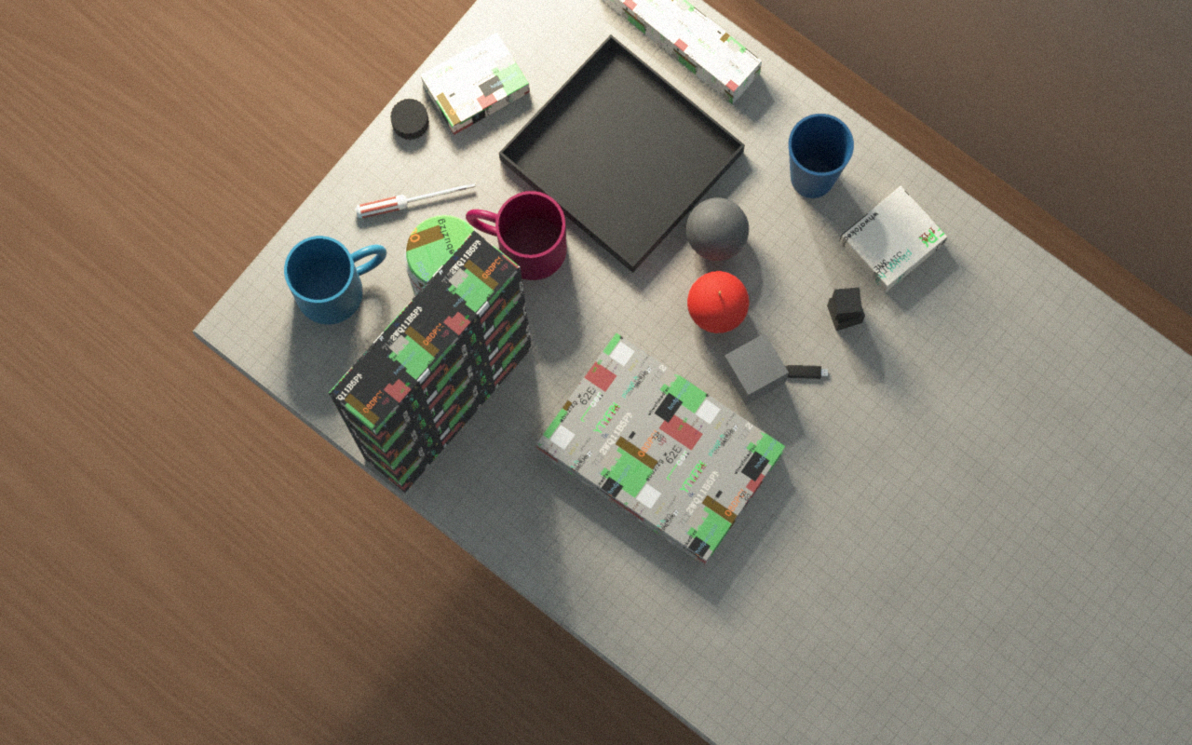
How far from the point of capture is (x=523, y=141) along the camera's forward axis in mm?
2436

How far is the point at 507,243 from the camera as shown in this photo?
2407mm

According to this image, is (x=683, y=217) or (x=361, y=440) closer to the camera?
(x=361, y=440)

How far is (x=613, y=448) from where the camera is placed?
91.52 inches

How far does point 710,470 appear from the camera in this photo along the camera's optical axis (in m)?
2.318

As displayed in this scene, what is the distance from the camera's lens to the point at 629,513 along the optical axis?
2334 millimetres

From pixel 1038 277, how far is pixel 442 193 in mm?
643

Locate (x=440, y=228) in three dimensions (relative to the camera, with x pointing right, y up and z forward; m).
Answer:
(-0.157, 0.146, 2.274)

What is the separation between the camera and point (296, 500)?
297.3 centimetres

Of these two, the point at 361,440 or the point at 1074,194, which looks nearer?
the point at 361,440

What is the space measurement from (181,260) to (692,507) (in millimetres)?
1037

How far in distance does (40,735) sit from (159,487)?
0.353 m

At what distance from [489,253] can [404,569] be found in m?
0.947

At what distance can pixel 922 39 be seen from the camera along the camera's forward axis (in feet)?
9.402

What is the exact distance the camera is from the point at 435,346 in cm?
207.1

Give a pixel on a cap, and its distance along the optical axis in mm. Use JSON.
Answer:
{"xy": [409, 118], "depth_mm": 2425}

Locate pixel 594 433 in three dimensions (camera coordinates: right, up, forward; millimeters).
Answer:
(-1, -63, 2328)

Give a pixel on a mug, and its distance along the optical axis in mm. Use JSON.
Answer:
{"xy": [527, 232], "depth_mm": 2410}

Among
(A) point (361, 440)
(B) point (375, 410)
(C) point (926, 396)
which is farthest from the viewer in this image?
(C) point (926, 396)
